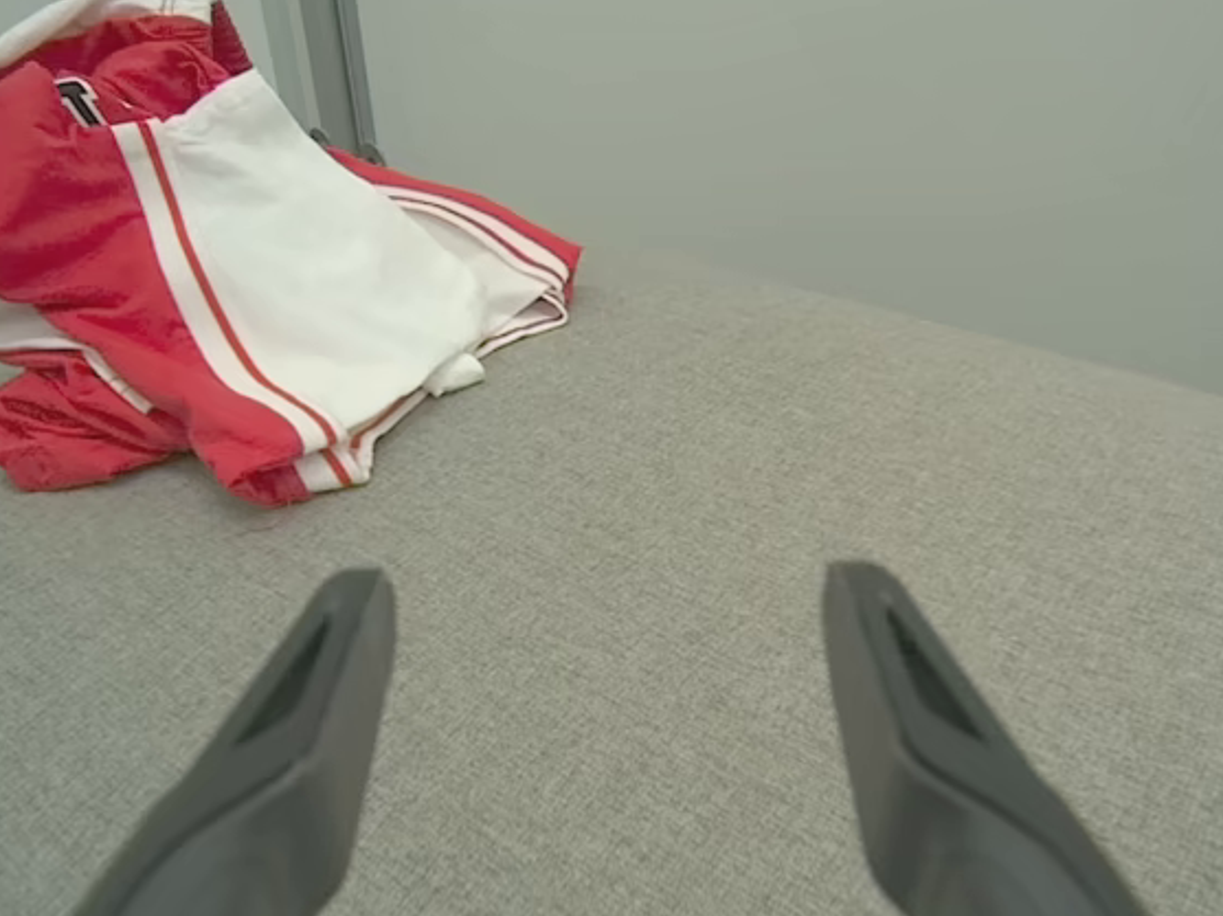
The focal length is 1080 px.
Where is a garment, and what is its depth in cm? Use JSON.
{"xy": [231, 286], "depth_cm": 39.2}
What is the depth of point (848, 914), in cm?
22.7
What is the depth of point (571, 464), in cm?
36.8
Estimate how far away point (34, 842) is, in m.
0.266
